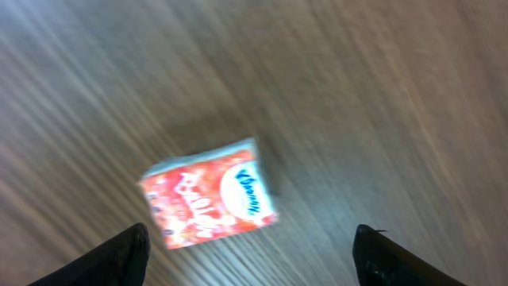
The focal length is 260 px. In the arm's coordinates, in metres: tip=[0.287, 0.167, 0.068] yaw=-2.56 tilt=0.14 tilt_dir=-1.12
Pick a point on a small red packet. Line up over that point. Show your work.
Small red packet: pixel (205, 191)
Spot straight below the gripper: (249, 179)
Error right in the image ~ -0.025 m
Error up in the image ~ -0.007 m
Image right, in the arm's axes = (cos(yaw), sin(yaw)) = (cos(-2.56), sin(-2.56)) = (-0.836, -0.549)
Image up, in the arm's axes = (-sin(yaw), cos(yaw)) = (0.549, -0.836)
Move = error right * image right + error up * image up = -0.025 * (-0.836, -0.549) + (-0.007) * (0.549, -0.836) = (0.017, 0.020) m
New position = tip + move = (0.287, 0.167) + (0.017, 0.020) = (0.304, 0.187) m
Distance to move = sqrt(0.017**2 + 0.020**2) = 0.026 m
Lined up before moving (within 0.02 m)? 0.026 >= 0.02, so no
